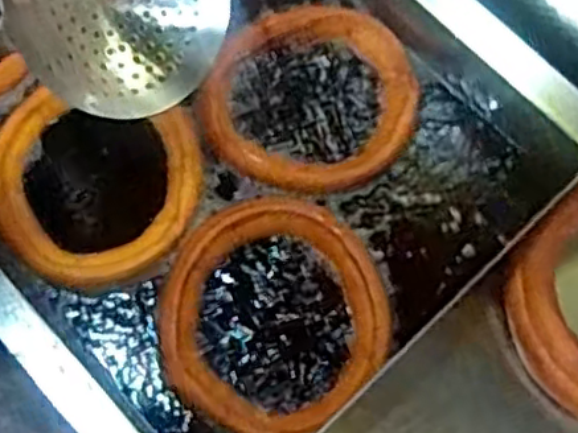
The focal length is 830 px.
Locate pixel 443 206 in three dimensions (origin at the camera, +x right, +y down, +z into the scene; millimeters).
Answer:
(163, -11, 899)

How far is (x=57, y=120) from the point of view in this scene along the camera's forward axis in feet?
2.888

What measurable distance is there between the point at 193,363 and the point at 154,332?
0.169 feet

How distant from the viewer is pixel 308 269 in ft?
2.827

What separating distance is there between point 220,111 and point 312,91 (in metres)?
0.114

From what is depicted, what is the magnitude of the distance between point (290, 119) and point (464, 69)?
7.97 inches

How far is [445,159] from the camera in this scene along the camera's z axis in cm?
91.4

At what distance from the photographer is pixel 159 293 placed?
2.739 ft

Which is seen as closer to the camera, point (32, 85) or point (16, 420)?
point (32, 85)

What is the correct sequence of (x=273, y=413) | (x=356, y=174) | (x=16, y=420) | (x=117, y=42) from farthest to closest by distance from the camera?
(x=16, y=420), (x=356, y=174), (x=273, y=413), (x=117, y=42)

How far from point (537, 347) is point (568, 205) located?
123 millimetres

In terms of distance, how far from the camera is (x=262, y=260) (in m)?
0.858

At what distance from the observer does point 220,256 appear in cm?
85.2

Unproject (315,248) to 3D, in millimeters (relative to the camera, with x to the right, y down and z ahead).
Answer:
(27, 34, 866)

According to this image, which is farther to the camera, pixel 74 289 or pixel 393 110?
pixel 393 110

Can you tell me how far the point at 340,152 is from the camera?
911 millimetres

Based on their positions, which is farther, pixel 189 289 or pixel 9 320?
pixel 189 289

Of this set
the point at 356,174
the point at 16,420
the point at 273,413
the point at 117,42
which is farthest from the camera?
the point at 16,420

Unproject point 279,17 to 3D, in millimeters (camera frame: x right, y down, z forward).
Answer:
(-11, -225, 936)

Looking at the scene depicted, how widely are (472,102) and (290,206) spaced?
24.1 centimetres

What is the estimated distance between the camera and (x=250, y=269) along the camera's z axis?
0.855m

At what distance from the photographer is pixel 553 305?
696 mm
